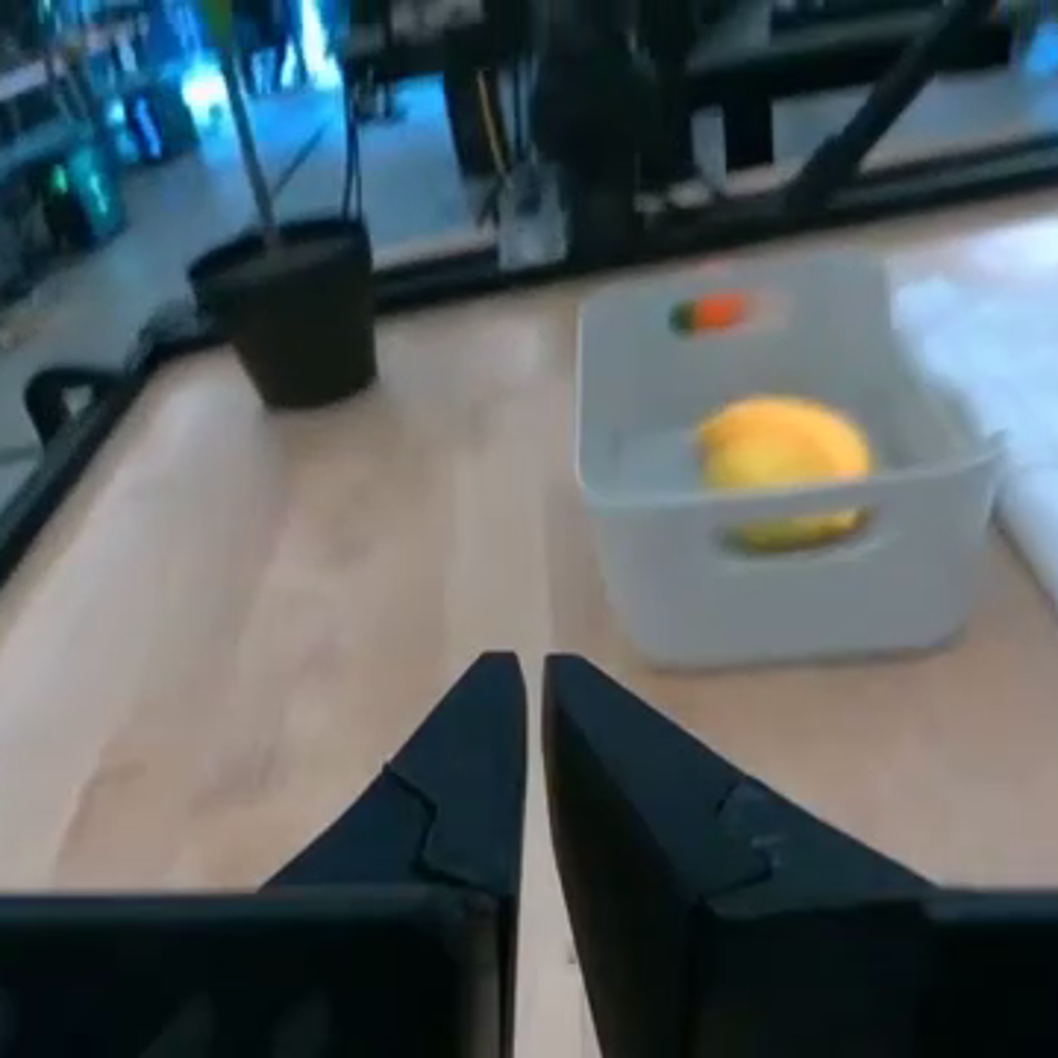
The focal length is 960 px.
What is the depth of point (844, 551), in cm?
31.1
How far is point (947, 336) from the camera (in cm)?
47.3
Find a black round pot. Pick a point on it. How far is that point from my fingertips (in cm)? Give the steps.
Where the fingertips would meet: at (539, 704), depth ≈ 11.0 cm
Black round pot: at (289, 295), depth ≈ 56.9 cm
Forward = object depth - fingertip depth = 56.9 - 11.0 = 45.9 cm
Right of the fingertips ≈ -10.7 cm
Down from the fingertips ≈ -16.4 cm
Straight-line distance = √(forward² + right² + down²) = √(45.9² + (-10.7)² + (-16.4)²) = 49.9 cm
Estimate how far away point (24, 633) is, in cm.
47.9
